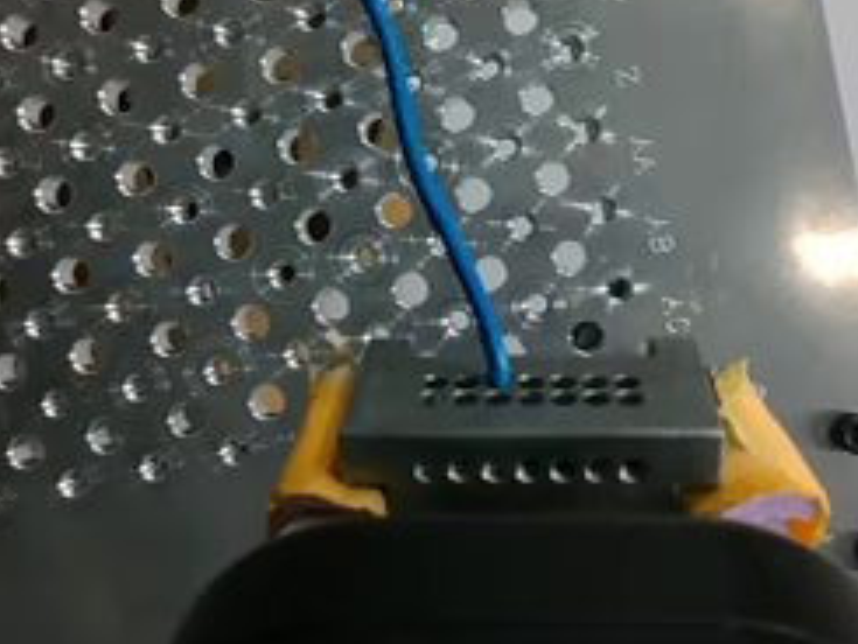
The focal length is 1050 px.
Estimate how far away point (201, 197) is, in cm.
25.7
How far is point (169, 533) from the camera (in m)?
0.259
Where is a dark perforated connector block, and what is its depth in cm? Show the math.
Pixel: (586, 439)
Edges: (344, 429), (719, 424)
Span in pixels = √((719 − 344)² + (429 − 424)²) = 375 px
Real span ≈ 3.9 cm
Depth = focal length × real span / span in pixels = 1050 × 3.9 / 375 = 10.9 cm
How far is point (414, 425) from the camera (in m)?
0.110
